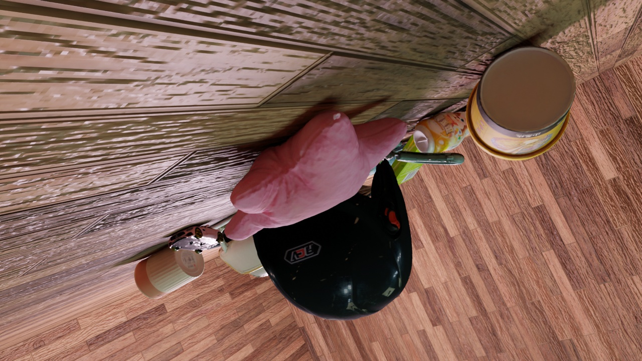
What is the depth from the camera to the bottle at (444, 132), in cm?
75.2
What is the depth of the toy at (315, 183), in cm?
42.1
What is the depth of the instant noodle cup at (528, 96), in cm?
52.6
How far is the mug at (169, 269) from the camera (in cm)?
89.9
